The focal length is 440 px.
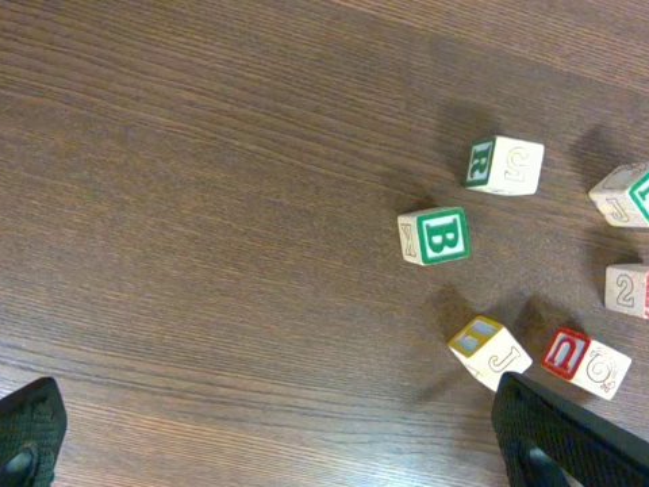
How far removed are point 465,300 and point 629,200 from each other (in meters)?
0.114

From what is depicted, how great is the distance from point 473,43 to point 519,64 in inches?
1.33

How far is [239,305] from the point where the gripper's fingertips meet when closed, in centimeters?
18.7

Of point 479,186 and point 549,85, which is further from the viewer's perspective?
point 549,85

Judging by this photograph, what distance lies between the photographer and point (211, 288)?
0.893 feet

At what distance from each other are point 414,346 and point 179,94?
0.727 feet

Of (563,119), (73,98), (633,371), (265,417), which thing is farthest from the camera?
(633,371)

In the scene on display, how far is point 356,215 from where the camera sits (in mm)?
285

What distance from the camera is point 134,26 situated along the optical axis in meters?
0.254

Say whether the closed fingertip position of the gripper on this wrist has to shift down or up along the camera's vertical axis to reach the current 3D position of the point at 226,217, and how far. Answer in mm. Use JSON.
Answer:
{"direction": "up", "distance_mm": 51}

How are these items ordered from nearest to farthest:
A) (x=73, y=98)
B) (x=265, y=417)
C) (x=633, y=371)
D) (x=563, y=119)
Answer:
(x=73, y=98) → (x=265, y=417) → (x=563, y=119) → (x=633, y=371)

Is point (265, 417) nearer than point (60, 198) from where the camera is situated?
No

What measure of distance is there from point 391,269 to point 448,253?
1.62 inches

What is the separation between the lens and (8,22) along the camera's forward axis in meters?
0.242

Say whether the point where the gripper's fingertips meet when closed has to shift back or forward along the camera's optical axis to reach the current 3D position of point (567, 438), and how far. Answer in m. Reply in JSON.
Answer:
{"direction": "back", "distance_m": 0.019}

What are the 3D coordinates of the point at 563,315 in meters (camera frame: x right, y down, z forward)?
(0.163, 0.050, 0.316)

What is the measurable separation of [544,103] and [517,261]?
10.6 cm

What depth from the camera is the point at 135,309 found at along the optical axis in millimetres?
265

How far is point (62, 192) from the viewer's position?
9.95 inches

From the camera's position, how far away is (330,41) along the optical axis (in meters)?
0.276

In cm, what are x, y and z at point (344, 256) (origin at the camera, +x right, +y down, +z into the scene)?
(1.2, 0.8, 28.6)

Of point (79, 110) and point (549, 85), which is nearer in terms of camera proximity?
point (79, 110)

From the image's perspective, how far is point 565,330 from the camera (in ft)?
1.008

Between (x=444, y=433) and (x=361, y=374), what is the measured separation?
0.073 meters

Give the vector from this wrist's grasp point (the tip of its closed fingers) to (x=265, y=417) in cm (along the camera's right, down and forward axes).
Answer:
(-2.9, 8.0, 18.9)

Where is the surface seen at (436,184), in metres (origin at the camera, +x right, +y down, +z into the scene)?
(0.072, -0.038, 0.293)

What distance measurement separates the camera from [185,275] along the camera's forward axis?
0.269 m
